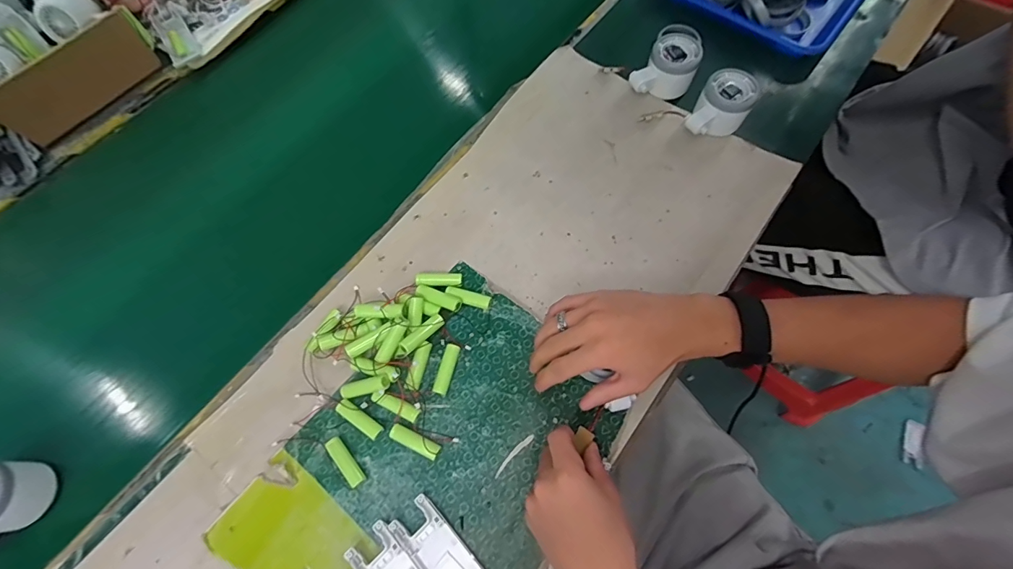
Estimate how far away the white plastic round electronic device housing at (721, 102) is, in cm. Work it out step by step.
Edges: (743, 70), (706, 135)
Actual size ≈ 8.8 cm
Size in pixels = √((743 - 706)² + (135 - 70)²) = 75 px
Focal length ≈ 440 px
Depth = focal length · actual size / size in pixels = 440 · 8.8 / 75 = 51.6 cm
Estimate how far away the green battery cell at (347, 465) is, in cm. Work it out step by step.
Edges: (329, 439), (359, 484)
Actual size ≈ 5.0 cm
Size in pixels = √((359 - 329)² + (484 - 439)²) = 54 px
Depth = focal length · actual size / size in pixels = 440 · 5.0 / 54 = 40.7 cm
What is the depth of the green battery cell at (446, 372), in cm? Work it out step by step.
Edges: (454, 344), (438, 394)
Actual size ≈ 5.2 cm
Size in pixels = √((454 - 438)² + (394 - 344)²) = 52 px
Depth = focal length · actual size / size in pixels = 440 · 5.2 / 52 = 44.0 cm
